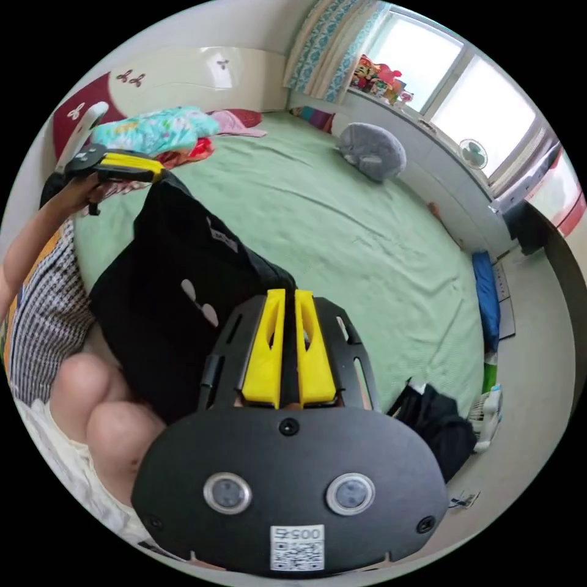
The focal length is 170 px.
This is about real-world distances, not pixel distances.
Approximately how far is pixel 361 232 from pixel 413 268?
22.0 centimetres

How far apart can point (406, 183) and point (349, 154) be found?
1.676 feet

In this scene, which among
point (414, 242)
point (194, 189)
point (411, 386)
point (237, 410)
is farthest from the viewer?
point (414, 242)

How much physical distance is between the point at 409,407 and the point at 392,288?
294mm

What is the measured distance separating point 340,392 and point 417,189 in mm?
1348

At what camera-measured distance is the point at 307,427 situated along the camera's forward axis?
4.5cm

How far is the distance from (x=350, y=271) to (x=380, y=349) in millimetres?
194

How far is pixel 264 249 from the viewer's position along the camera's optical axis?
1.175 feet

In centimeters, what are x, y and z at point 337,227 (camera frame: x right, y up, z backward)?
(12.0, 19.6, -44.9)

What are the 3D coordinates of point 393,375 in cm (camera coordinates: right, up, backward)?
(21.7, -17.0, -31.7)

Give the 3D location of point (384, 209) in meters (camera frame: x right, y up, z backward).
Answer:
(0.375, 0.366, -0.600)

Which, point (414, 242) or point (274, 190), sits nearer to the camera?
point (274, 190)

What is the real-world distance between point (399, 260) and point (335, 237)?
23.4 centimetres

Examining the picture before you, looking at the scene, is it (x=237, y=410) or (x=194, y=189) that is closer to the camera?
(x=237, y=410)

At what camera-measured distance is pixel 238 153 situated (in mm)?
500

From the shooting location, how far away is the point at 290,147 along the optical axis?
1.998 ft

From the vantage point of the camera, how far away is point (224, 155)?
0.480 metres

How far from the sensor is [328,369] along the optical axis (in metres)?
0.068

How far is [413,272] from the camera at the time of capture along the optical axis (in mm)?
478

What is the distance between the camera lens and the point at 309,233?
41.0 cm

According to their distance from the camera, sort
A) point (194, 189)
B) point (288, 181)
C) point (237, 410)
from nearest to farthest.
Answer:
point (237, 410) → point (194, 189) → point (288, 181)

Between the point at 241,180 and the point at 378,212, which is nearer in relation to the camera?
the point at 241,180

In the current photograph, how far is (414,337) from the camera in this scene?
1.225 feet
